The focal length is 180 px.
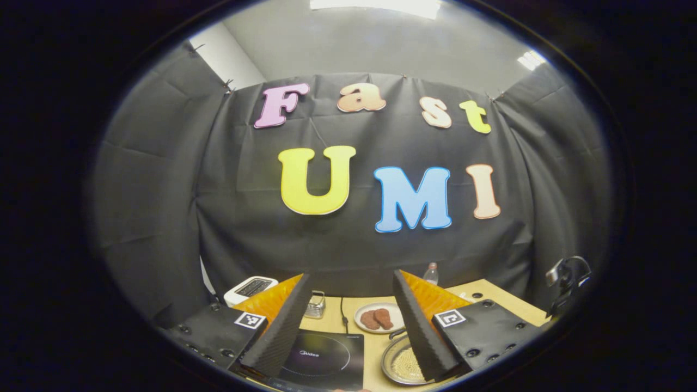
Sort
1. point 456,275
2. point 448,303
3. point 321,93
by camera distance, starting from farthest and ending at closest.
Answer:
point 321,93 → point 456,275 → point 448,303

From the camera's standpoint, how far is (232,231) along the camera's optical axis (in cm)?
73.0

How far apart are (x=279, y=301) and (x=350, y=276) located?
0.698 metres

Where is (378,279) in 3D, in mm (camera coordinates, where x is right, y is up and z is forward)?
(137, -420, 703)

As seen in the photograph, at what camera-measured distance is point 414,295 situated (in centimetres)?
9.7

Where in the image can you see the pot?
(400, 365)

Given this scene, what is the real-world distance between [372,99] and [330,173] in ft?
1.799

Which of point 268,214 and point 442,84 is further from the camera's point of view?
point 442,84

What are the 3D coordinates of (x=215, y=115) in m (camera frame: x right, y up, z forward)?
(-0.898, 0.636, 0.791)

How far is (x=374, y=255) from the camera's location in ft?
2.311

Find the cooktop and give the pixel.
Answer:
(326,359)

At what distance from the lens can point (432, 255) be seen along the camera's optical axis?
26.96 inches

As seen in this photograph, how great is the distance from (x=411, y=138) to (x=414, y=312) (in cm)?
84.1

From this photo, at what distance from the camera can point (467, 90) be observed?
0.838m

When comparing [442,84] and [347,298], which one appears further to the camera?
[442,84]

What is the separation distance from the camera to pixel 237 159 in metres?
0.754

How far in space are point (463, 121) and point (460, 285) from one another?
1.044 meters

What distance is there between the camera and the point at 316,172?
755 mm

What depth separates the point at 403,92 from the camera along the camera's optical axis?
81.4cm
